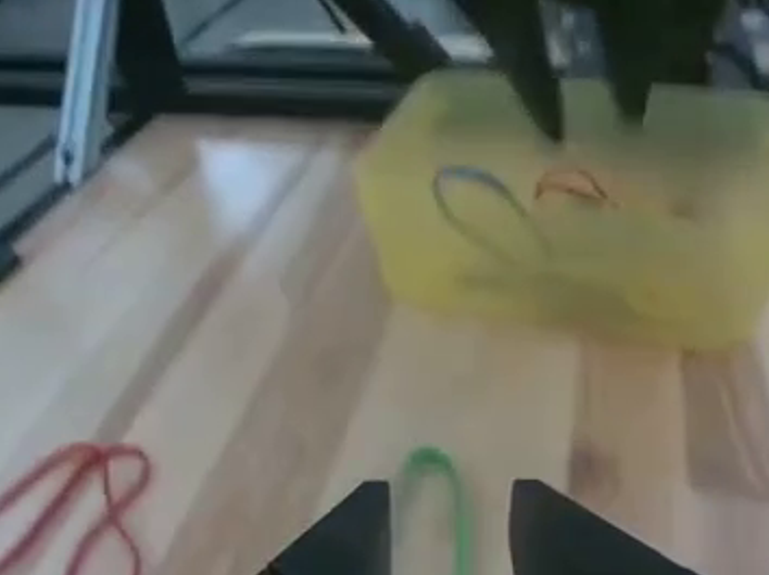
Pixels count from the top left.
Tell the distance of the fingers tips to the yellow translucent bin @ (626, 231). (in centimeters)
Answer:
21.0 centimeters
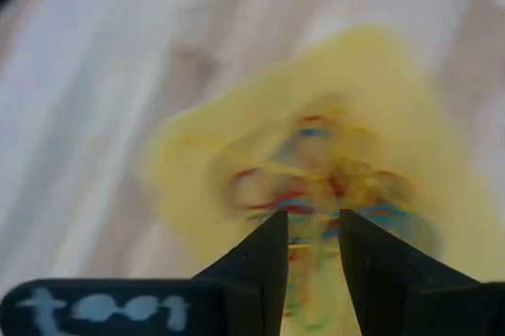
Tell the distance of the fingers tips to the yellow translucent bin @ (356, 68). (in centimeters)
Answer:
13.4 centimeters
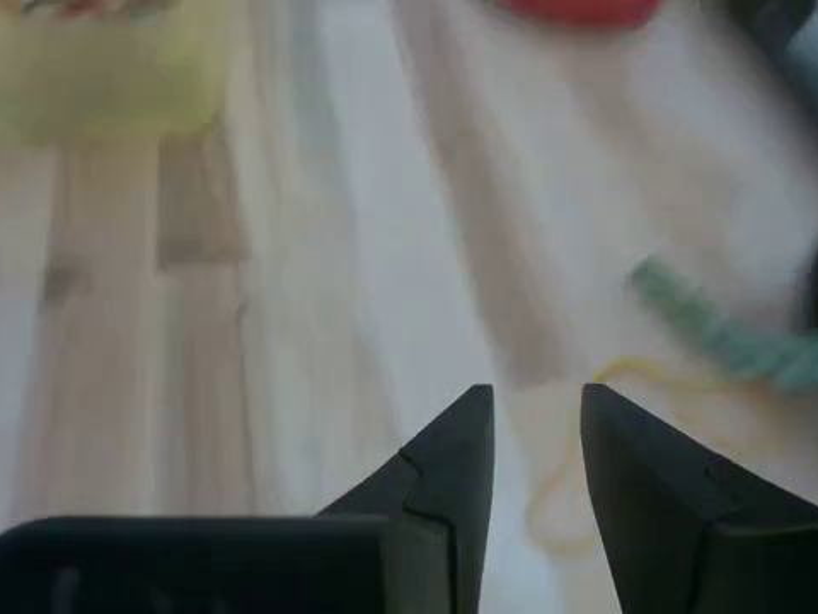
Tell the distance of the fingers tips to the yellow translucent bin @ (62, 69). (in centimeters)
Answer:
26.2 centimeters
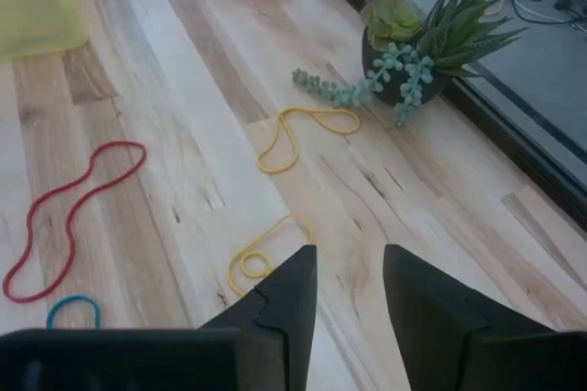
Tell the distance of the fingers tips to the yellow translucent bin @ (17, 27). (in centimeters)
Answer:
41.1 centimeters
